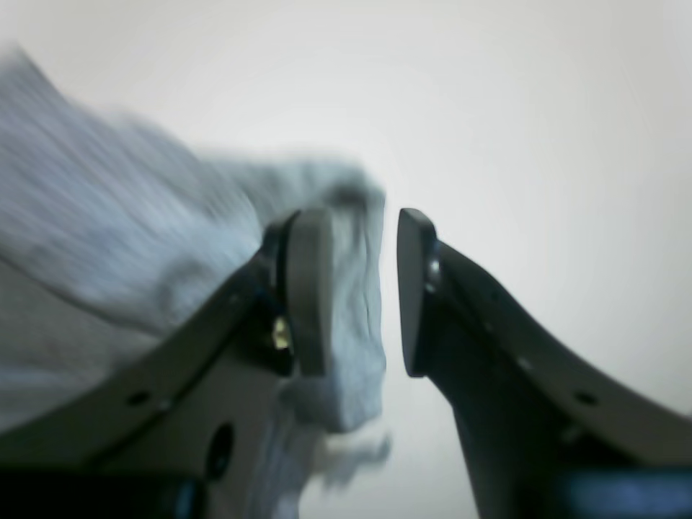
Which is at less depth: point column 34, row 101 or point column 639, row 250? point column 34, row 101
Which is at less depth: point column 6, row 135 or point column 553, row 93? point column 6, row 135
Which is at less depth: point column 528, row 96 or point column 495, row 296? point column 495, row 296
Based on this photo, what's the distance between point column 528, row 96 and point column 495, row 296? 9 inches
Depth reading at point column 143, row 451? 2 inches
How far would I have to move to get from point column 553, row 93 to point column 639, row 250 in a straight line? 5 inches
